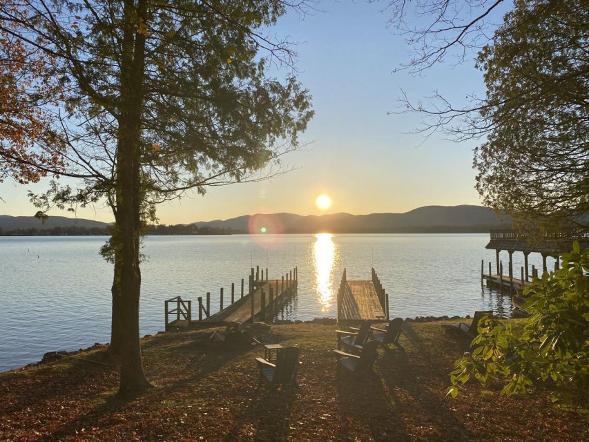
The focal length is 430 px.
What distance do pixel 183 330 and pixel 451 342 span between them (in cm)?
1182

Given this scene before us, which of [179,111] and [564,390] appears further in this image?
[179,111]

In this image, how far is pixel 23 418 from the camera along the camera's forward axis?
22.1ft

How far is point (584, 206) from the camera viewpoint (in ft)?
31.0

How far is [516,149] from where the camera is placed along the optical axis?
965cm

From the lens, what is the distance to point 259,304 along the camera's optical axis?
26.8 m

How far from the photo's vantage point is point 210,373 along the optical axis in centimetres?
941

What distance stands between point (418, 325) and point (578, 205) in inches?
264

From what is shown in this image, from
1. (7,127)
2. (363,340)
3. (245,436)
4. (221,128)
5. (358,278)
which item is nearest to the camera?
(245,436)

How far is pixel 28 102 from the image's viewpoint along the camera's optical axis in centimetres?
734

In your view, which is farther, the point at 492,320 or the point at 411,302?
the point at 411,302

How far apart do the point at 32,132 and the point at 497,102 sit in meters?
7.28

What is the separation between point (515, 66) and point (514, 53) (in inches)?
96.3

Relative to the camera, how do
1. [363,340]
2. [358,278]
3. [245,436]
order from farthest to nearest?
[358,278]
[363,340]
[245,436]

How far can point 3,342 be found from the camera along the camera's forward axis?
73.7 ft

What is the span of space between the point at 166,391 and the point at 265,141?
17.8 feet

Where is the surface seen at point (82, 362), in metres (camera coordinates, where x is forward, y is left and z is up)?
(10.85, 5.39, -3.59)

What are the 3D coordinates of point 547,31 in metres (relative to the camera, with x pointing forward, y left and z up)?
(7.50, -4.44, 3.33)

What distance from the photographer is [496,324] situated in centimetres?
388

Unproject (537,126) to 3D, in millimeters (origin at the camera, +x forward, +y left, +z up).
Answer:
(8820, -5019, 1946)

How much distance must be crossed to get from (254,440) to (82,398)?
3956 millimetres

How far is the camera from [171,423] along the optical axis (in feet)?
20.6

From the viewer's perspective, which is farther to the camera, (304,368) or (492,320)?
(304,368)
